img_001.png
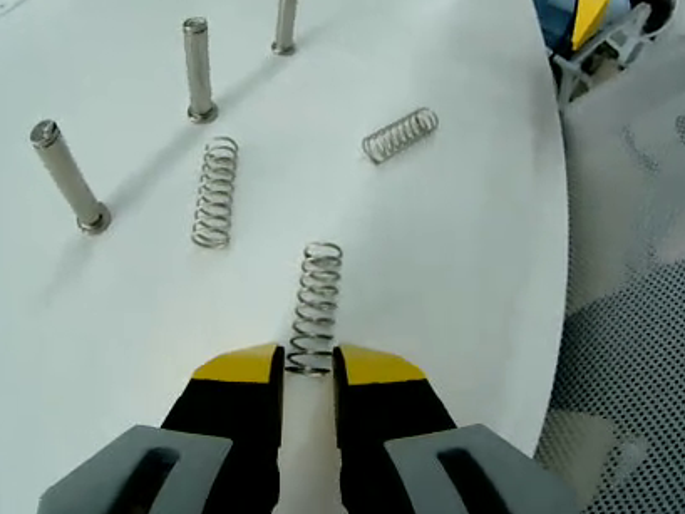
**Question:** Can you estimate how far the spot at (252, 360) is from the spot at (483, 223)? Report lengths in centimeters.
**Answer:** Just about 13.6 cm.

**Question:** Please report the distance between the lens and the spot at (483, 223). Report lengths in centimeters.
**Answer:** I'd estimate 18.0 cm.

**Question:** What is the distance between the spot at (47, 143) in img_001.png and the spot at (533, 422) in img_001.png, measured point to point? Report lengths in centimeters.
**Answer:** Straight line: 22.4 cm.

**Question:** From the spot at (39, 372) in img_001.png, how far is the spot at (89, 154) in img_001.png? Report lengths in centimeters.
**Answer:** roughly 11.2 cm

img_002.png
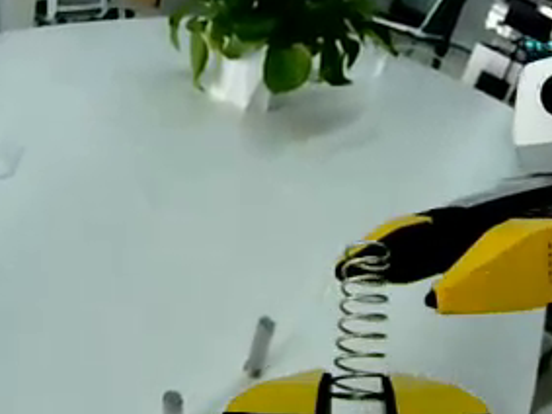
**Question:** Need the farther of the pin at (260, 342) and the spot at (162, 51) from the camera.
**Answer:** It would be the spot at (162, 51).

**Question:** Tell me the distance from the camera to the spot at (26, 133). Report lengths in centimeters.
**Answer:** That's 46.9 cm.

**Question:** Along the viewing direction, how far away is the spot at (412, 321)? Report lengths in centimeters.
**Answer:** The spot at (412, 321) sits about 37.1 cm away.

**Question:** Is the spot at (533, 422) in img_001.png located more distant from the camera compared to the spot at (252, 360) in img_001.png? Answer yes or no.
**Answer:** Yes

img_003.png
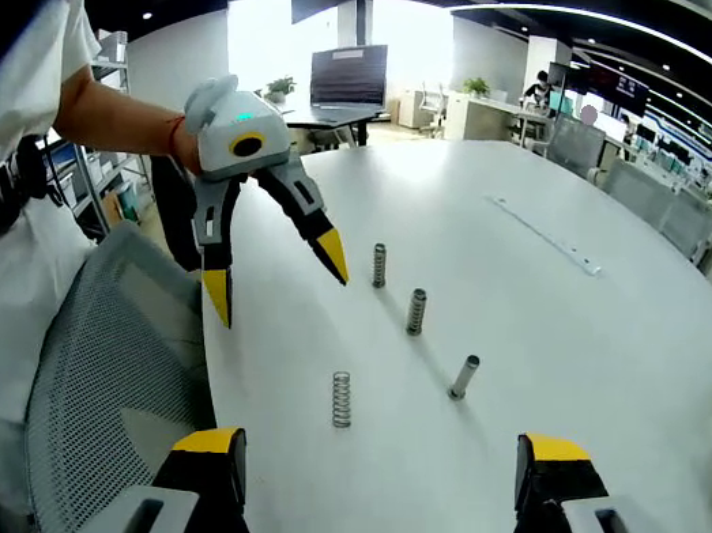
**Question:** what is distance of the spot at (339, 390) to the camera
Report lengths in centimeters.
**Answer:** It's about 24.4 cm away.

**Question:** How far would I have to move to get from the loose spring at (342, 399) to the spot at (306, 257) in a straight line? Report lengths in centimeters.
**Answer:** approx 22.2 cm

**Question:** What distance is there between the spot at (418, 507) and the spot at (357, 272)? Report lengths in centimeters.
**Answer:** 28.4 cm

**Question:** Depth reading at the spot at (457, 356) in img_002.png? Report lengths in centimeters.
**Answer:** 34.1 cm, roughly.

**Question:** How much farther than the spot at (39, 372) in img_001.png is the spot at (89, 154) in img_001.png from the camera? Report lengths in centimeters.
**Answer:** by 4.5 cm

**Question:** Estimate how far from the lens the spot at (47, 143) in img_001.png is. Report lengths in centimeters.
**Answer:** Estimated at 8.1 cm.

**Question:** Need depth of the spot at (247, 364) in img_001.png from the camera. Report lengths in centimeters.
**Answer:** 9.9 cm.

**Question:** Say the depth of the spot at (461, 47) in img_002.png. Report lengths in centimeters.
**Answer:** 502.5 cm.

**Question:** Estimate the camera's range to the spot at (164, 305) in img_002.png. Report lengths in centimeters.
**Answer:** The camera is 32.5 cm from the spot at (164, 305) in img_002.png.

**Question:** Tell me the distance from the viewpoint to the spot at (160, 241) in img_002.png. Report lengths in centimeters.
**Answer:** 38.6 cm from the camera.

